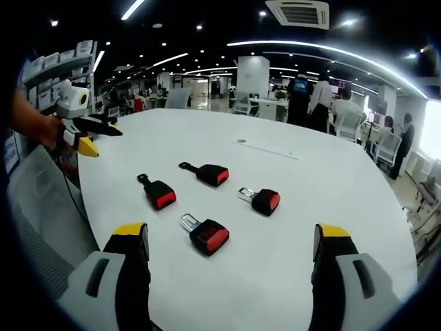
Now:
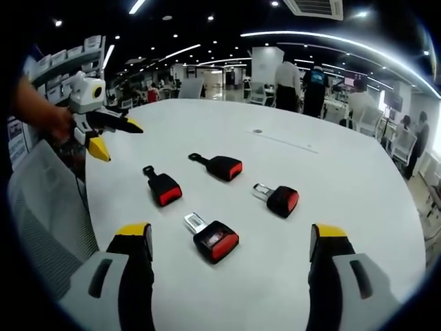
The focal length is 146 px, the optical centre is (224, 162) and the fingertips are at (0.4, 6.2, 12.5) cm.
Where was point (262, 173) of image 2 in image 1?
[247, 179]
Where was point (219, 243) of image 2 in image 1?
[213, 237]
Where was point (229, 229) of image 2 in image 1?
[220, 225]
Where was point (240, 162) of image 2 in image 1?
[226, 169]
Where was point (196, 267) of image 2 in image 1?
[191, 261]
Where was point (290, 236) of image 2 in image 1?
[274, 233]
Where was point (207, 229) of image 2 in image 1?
[201, 226]
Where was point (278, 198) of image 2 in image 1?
[261, 199]
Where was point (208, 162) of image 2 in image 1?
[197, 170]
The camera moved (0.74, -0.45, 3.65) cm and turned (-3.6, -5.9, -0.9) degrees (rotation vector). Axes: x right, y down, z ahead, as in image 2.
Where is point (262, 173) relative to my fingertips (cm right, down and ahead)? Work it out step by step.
Same point in image 1: (247, 179)
Lens distortion: small
Without the rotation = (247, 179) rotated by (3.6, 5.9, 0.9) degrees = (262, 171)
Parallax in y = 171 - 173 = -2 px, too small to triangulate
Depth ~ 33.4 cm
Right of the camera = (x - centre x) * depth / focal length = (262 - 224) * 33.4 / 146 = 8.7 cm
Down from the camera = (y - centre y) * depth / focal length = (173 - 162) * 33.4 / 146 = 2.5 cm
Offset = (right, down, depth) - fingertips = (8.7, 2.5, 33.4) - (0.4, 6.2, 12.5) = (8.3, -3.7, 20.9) cm
Between the fingers? no
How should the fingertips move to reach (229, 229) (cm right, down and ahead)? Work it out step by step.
Same point in image 1: (220, 225)
Lens distortion: small
Without the rotation = (220, 225) rotated by (3.6, 5.9, 0.9) degrees = (234, 215)
Parallax in y = 215 - 229 = -14 px
Pixels from centre = 215 - 162 = 53 px
Depth = (focal length * move down - pixels from centre * move ahead) / parallax = (146 * (-0.45) - 53 * 3.65) / (-14) = (-65.7 - 193.45) / (-14) = -259.15 / (-14) = 18.5 cm
Right of the camera ~ 0.7 cm
Down from the camera ~ 9.2 cm
Offset = (right, down, depth) - fingertips = (0.7, 9.2, 18.5) - (0.4, 6.2, 12.5) = (0.3, 3.0, 6.0) cm
Between the fingers? no
